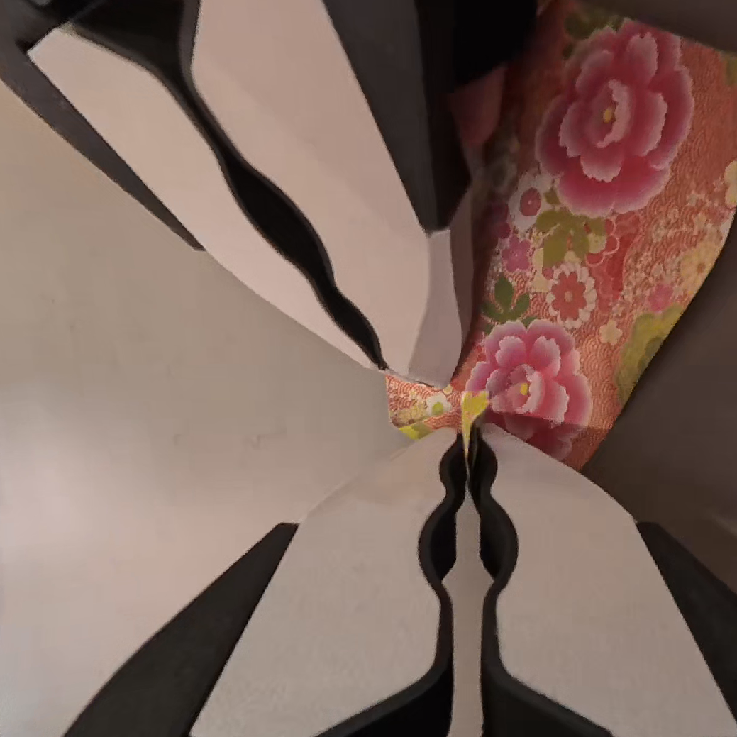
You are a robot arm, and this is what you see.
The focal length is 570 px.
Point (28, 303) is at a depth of 34.9 cm.
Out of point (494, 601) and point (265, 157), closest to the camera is point (494, 601).
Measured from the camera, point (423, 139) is 8.5 cm away.
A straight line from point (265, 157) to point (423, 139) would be 2.9 cm long.
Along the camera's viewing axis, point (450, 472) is 10.7 cm out.
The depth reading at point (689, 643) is 6.2 cm.
